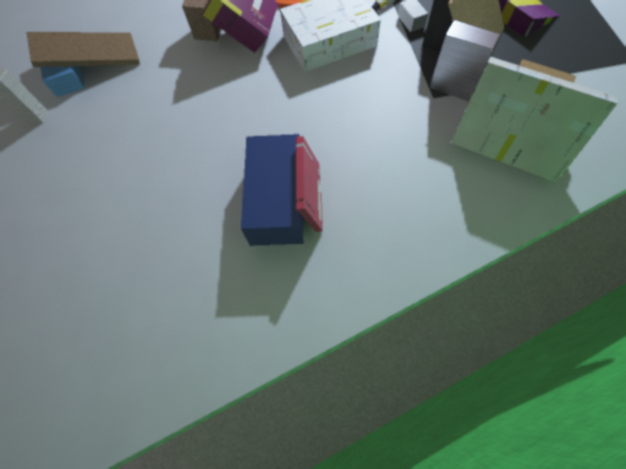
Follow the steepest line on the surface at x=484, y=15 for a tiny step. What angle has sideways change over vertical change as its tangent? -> approximately 34 deg
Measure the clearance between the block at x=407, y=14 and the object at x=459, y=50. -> approximately 0.11 meters
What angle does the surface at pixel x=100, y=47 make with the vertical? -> approximately 70 deg
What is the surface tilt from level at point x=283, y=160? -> approximately 0 deg
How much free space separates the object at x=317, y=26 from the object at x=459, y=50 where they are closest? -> approximately 0.12 meters
